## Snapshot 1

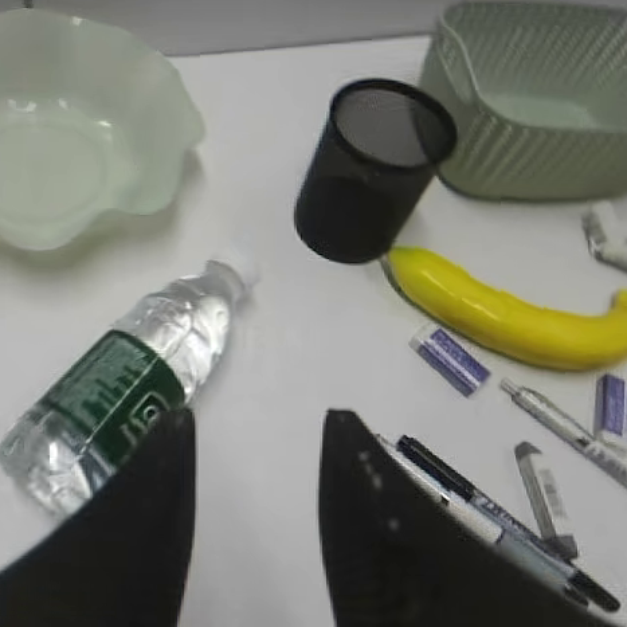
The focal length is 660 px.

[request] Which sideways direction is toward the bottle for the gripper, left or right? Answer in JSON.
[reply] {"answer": "left"}
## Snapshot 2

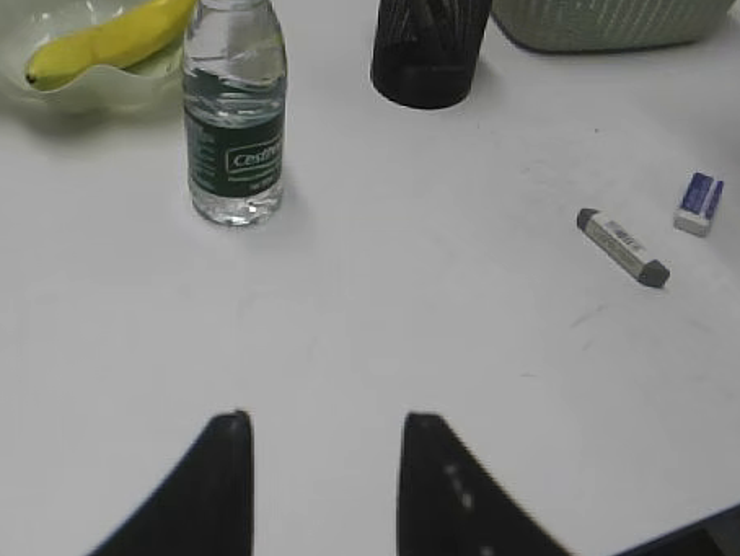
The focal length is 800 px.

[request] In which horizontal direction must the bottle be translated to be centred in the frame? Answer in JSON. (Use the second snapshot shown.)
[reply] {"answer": "right"}
